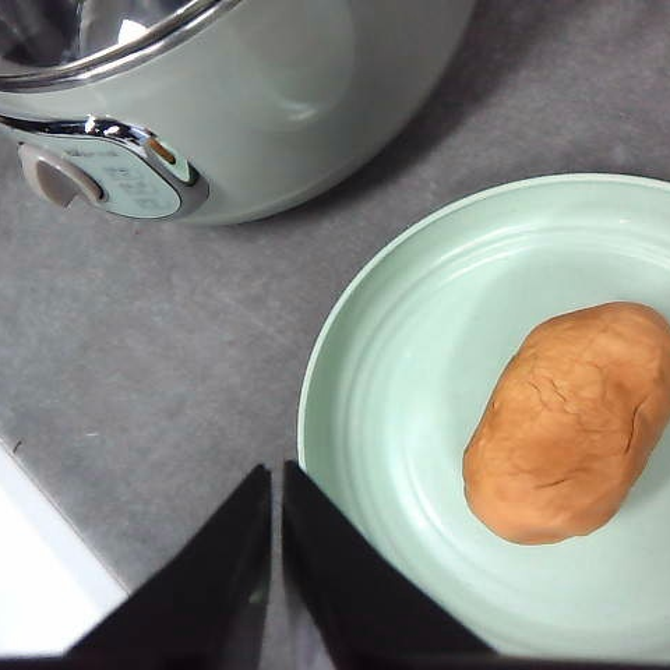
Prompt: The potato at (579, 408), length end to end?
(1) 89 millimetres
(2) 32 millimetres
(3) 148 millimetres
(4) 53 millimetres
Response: 1

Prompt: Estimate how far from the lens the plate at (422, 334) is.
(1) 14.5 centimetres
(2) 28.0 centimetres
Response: 2

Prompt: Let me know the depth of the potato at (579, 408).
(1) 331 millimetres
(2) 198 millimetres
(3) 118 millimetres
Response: 2

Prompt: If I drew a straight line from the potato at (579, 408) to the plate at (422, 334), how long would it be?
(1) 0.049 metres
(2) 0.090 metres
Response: 2

